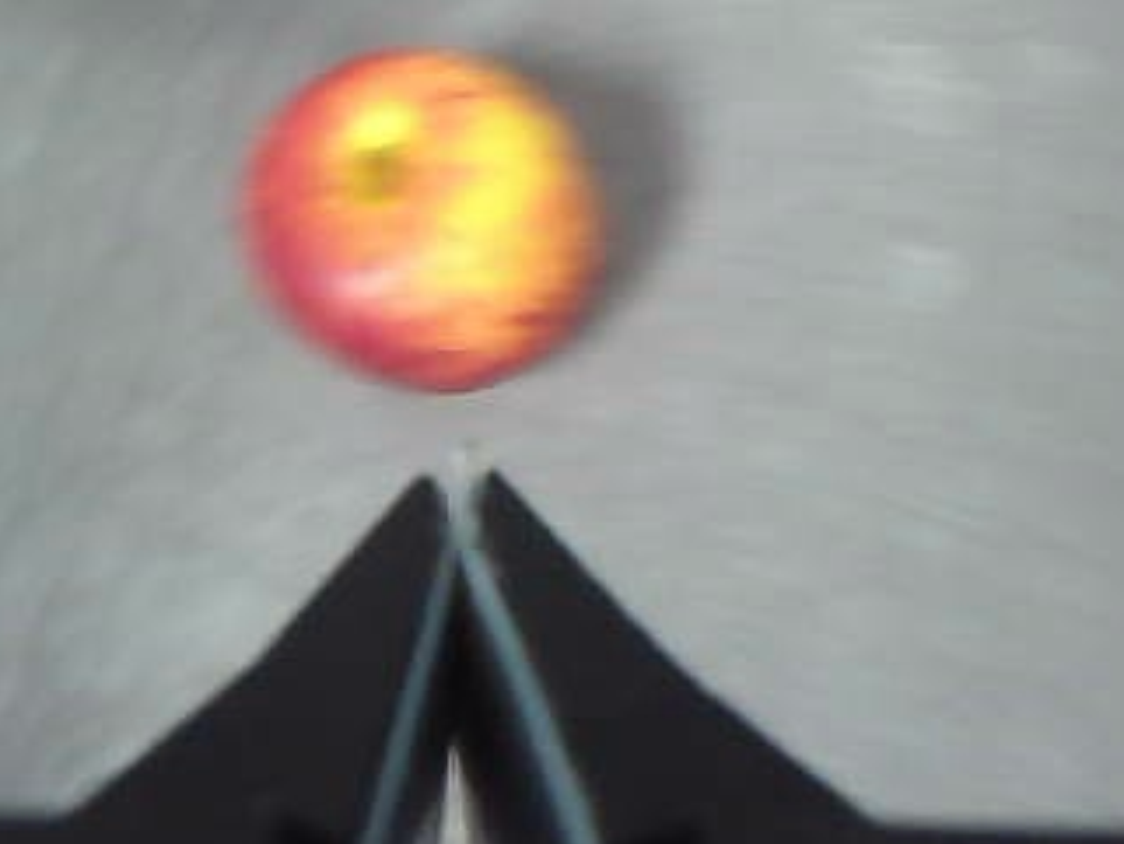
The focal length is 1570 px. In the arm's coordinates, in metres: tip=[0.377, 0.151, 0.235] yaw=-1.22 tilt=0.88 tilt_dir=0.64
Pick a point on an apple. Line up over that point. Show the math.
Apple: pixel (421, 218)
Going straight down, the gripper lands at: (795, 791)
Error right in the image ~ -0.060 m
Error up in the image ~ 0.106 m
Image right, in the arm's axes = (cos(yaw), sin(yaw)) = (cos(-1.22), sin(-1.22)) = (0.344, -0.939)
Image up, in the arm's axes = (-sin(yaw), cos(yaw)) = (0.939, 0.344)
Move = error right * image right + error up * image up = -0.060 * (0.344, -0.939) + 0.106 * (0.939, 0.344) = (0.079, 0.093) m
Goal = tip + move = (0.377, 0.151) + (0.079, 0.093) = (0.456, 0.244) m
Distance to move = sqrt(0.079**2 + 0.093**2) = 0.122 m
Lined up already (within 0.02 m)? 0.122 >= 0.02, so no
